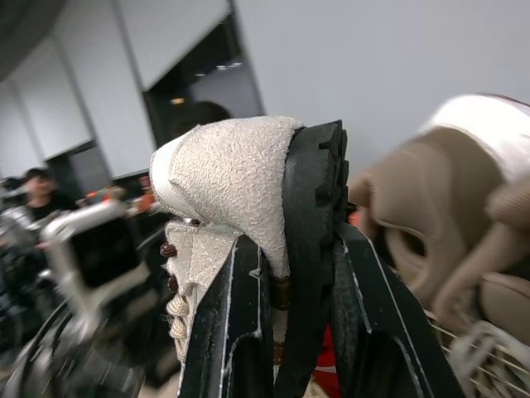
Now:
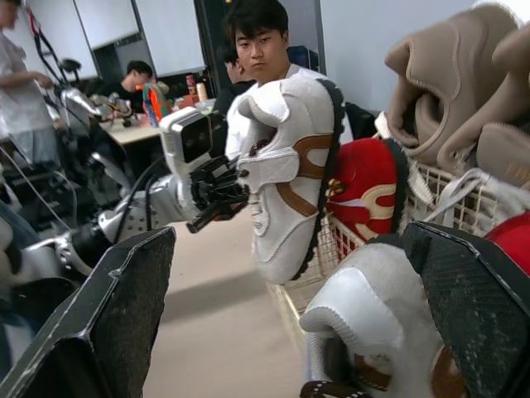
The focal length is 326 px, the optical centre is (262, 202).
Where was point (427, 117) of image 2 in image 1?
[405, 249]
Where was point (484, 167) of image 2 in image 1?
[496, 323]
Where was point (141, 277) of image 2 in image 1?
on the gripper
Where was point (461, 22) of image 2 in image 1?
[423, 153]
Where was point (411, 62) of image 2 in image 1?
[377, 200]
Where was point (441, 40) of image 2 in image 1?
[407, 174]
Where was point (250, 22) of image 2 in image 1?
hidden
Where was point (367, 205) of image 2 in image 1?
hidden
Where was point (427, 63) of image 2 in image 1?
[397, 201]
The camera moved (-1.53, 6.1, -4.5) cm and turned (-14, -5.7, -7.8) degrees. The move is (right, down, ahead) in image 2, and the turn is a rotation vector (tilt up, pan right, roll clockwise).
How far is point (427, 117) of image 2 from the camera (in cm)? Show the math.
Same point in image 1: (405, 249)
Lens distortion: small
Corrected for the turn = (405, 249) rotated by (14, 5.7, 7.8) degrees = (441, 191)
Parallax in y = 191 - 117 = 74 px
Pixels from centre = 191 - 202 = -11 px
Depth = (focal length × move down - pixels from centre × move ahead) / parallax = (326 × 6.1 - (-11) × (-4.5)) / 74 = (1988.6 - 49.5) / 74 = 1939.1 / 74 = 26.2 cm
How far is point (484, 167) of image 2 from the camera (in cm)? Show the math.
Same point in image 1: (496, 323)
Lens distortion: too large to triangulate
Estimated depth ≈ 20.4 cm
